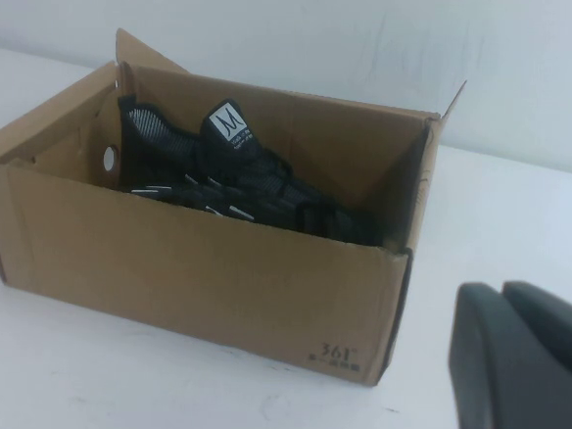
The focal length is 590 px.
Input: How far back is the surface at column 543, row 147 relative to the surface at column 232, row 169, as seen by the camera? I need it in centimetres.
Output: about 22.8 centimeters
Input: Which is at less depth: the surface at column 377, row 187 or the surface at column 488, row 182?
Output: the surface at column 377, row 187
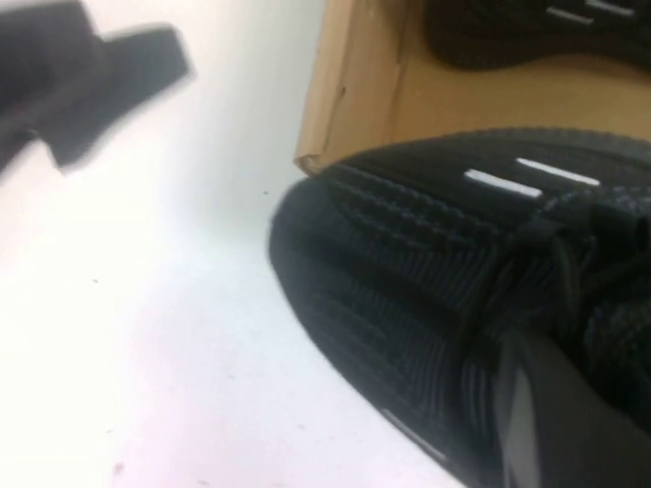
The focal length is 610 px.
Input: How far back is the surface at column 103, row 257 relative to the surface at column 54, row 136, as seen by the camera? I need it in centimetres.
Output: about 26.6 centimeters
